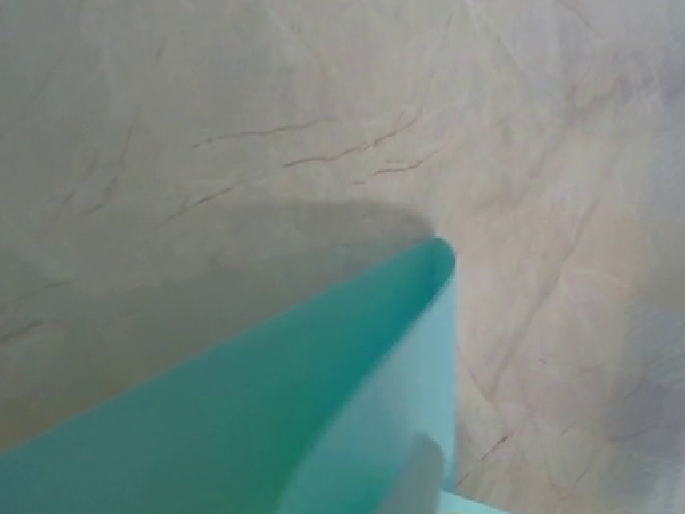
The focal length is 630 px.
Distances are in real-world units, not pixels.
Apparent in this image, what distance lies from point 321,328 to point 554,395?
0.327ft

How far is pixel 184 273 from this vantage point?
0.080 m

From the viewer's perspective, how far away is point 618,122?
16.7cm

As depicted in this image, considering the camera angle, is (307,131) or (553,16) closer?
(307,131)

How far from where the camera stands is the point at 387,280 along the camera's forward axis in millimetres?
108

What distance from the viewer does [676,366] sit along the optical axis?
261mm

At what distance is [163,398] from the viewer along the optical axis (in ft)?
0.263

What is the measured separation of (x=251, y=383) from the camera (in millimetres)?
90

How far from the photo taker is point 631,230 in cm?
19.0

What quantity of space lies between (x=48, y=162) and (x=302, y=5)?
0.128ft

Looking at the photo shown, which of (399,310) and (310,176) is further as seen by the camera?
(399,310)

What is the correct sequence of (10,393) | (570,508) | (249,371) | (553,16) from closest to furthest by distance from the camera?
(10,393)
(249,371)
(553,16)
(570,508)

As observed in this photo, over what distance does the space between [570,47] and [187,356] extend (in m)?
0.110

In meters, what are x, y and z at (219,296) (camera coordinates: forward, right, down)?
(0.084, -0.016, 0.005)

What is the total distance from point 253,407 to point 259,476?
0.012 metres

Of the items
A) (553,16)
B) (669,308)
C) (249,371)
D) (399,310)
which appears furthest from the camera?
(669,308)

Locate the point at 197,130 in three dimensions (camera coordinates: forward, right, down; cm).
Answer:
(7.8, -1.7, -1.5)

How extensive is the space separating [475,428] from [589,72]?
8.9 cm

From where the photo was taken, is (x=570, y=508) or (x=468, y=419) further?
(x=570, y=508)

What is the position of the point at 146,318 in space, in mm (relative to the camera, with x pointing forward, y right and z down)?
(77, -23, 8)

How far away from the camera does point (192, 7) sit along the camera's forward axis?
0.246ft

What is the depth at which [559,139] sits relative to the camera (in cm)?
14.4
